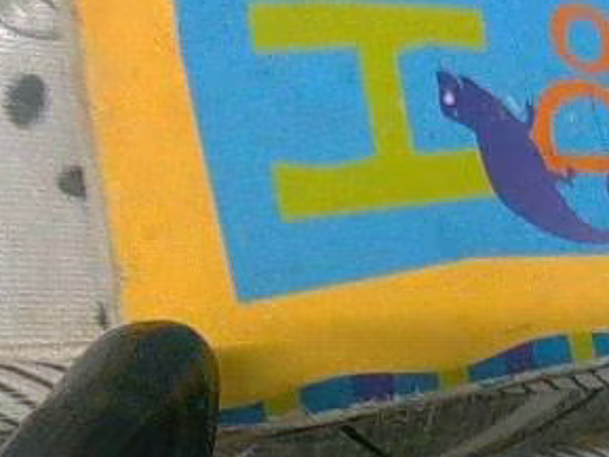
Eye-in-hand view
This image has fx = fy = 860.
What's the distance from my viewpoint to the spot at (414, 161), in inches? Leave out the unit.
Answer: 5.1
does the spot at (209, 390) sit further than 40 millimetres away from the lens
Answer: Yes.
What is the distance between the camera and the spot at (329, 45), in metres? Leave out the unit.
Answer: 0.127
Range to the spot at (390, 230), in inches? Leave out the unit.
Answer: 5.0
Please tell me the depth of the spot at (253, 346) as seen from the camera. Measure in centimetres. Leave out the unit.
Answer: 11.8
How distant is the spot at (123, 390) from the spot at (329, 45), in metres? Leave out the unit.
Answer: 0.065
